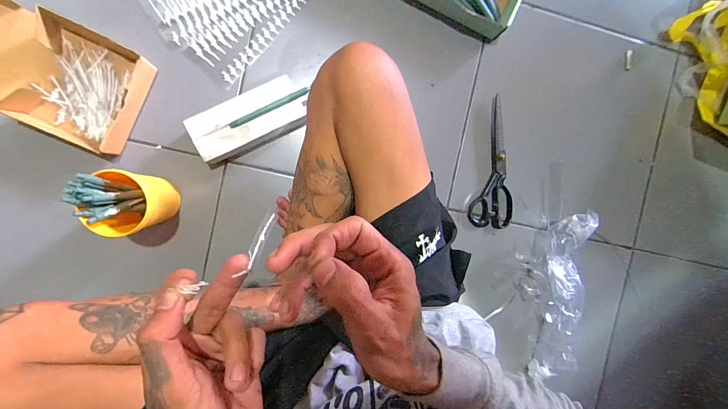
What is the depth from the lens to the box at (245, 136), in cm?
55.4
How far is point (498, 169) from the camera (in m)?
0.610
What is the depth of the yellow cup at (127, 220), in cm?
49.2
